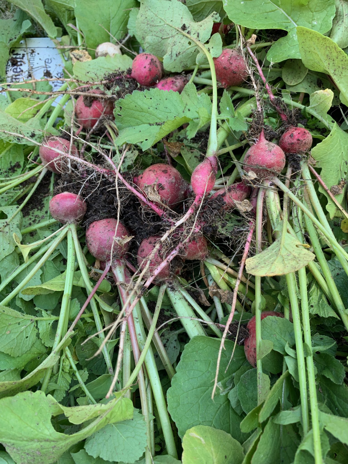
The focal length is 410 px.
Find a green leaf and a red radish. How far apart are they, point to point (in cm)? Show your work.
Green leaf: pixel (201, 385), depth ≈ 28.0 cm
Red radish: pixel (253, 336), depth ≈ 28.2 cm
Gap across the image ≈ 4.8 cm
Depth gap = 28.2 − 28.0 = 0.2 cm
Straight-line distance = √(gap across the image² + depth gap²) = √(4.8² + 0.2²) = 4.8 cm
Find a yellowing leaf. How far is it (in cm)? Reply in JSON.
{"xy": [279, 258], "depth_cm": 25.0}
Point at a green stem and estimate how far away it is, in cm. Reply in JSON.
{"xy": [64, 304], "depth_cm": 30.7}
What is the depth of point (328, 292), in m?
0.285
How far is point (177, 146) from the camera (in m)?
0.341
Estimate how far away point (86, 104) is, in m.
0.374
